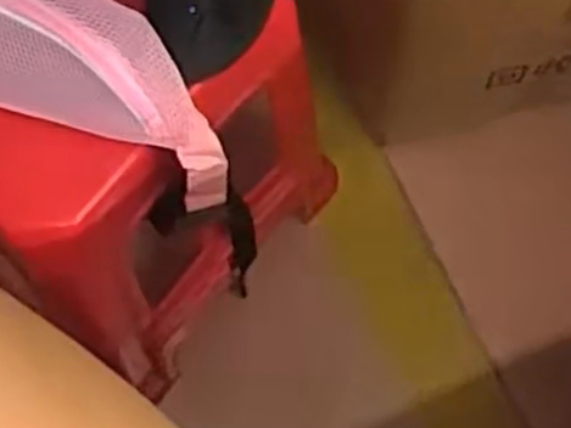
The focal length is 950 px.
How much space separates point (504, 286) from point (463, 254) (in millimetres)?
65

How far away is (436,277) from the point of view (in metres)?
1.274

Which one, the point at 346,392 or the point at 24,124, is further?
the point at 346,392

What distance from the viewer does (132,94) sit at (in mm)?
639

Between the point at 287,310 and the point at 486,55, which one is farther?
the point at 287,310

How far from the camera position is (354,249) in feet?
4.247

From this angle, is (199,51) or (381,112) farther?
(381,112)

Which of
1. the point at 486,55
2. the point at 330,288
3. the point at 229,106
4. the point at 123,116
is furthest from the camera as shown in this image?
the point at 330,288

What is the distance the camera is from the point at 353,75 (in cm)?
119.5

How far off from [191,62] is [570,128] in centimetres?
65.6

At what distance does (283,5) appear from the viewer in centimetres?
78.0

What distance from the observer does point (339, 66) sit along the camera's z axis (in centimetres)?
119.4

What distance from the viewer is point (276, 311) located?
133.0cm

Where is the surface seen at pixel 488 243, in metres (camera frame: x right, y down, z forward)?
(0.260, 0.038, 1.240)

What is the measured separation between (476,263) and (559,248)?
0.104m

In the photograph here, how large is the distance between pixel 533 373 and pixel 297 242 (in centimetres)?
35.3

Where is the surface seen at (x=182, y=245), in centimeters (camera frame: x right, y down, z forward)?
(-10.5, 3.2, 96.6)

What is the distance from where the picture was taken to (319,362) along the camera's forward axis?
1.325 m

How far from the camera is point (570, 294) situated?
122.2 cm

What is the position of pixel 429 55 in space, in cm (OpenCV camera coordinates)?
(17.3, -19.1, 115.0)

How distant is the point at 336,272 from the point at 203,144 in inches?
26.62

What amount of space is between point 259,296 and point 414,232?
0.762 ft

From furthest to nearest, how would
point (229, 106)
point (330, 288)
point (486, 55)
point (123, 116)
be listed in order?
point (330, 288) → point (486, 55) → point (229, 106) → point (123, 116)
